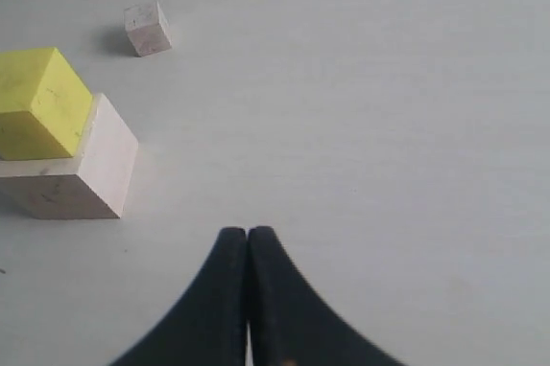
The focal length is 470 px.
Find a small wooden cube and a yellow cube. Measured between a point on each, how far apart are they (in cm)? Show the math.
Small wooden cube: at (82, 187), depth ≈ 37.9 cm
Yellow cube: at (26, 103), depth ≈ 32.8 cm
Difference across the image ≈ 6.7 cm
Depth difference = 37.9 - 32.8 = 5.1 cm
Distance = √(difference across the image² + depth difference²) = √(6.7² + 5.1²) = 8.4 cm
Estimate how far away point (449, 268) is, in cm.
33.9
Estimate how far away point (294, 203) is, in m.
0.394
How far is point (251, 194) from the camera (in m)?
0.408
